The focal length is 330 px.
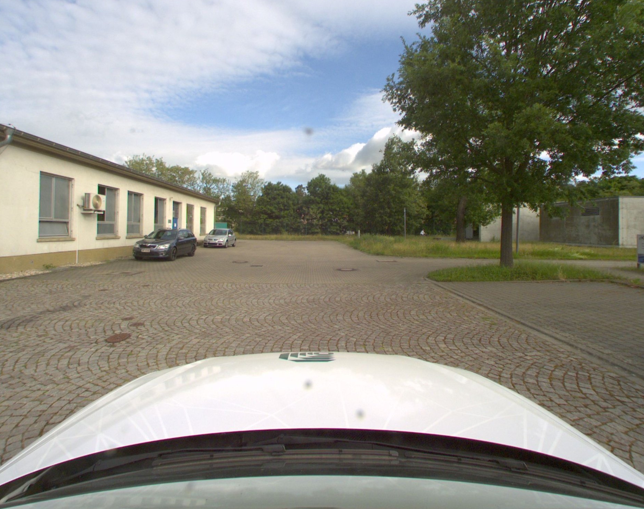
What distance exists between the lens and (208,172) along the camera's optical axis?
190 feet

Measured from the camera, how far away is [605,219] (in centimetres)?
2769

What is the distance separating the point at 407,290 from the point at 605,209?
2841cm

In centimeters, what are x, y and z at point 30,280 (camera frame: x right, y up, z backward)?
(-796, -71, -869)

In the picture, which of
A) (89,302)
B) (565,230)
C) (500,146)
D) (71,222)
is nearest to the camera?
(89,302)

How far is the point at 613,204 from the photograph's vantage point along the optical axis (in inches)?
1062

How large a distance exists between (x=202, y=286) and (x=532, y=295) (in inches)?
304

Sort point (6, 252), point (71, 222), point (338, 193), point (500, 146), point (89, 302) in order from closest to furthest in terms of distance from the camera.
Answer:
1. point (89, 302)
2. point (500, 146)
3. point (6, 252)
4. point (71, 222)
5. point (338, 193)

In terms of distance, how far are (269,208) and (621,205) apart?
1754 inches

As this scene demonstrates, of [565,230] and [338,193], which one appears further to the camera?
[338,193]

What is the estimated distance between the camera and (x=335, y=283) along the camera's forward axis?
9.17 m

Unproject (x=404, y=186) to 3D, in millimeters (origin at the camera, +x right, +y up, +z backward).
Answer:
(10385, 8635, -42677)

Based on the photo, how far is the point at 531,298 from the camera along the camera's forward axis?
7407 mm

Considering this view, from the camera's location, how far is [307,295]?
7.45 meters

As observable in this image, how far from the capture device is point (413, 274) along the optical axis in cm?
1124

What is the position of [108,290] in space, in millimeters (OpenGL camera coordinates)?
(-5067, -843, -7682)

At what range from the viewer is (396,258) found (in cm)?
1747

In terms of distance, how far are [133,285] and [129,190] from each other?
9.76 m

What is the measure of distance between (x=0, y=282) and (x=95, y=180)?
20.6 feet

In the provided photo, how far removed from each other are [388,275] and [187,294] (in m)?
6.28

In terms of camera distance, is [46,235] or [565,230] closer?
[46,235]

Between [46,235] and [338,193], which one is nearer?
[46,235]

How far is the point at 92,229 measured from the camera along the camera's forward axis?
43.5 feet
